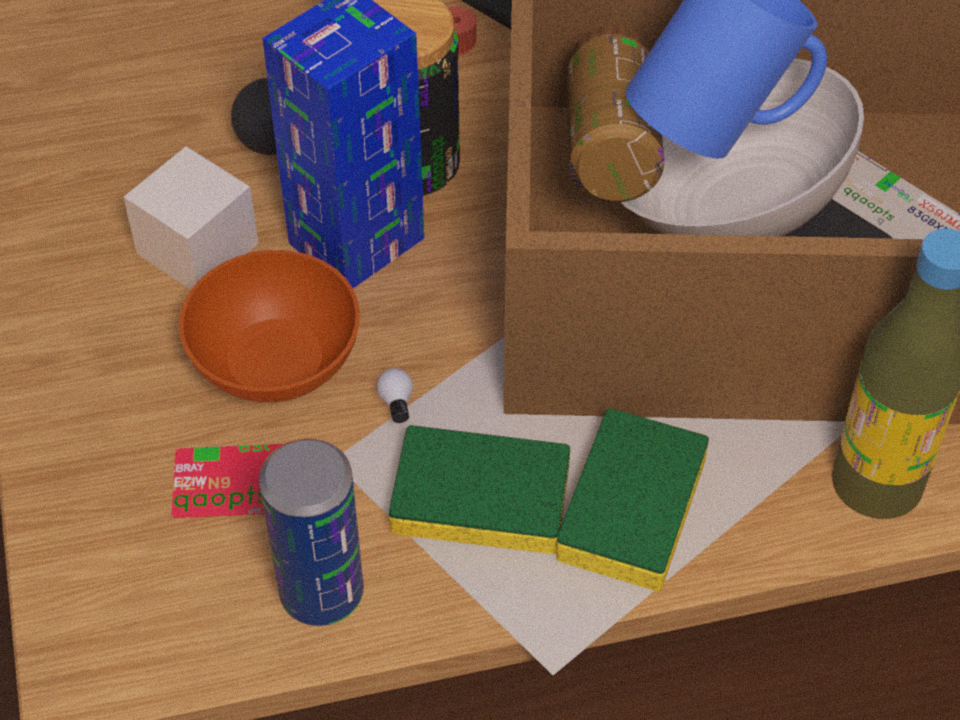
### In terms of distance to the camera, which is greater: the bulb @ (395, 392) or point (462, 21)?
Point (462, 21).

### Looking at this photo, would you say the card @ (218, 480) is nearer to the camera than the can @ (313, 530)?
No.

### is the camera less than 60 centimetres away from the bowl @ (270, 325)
No.

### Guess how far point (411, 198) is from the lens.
Around 128 centimetres.

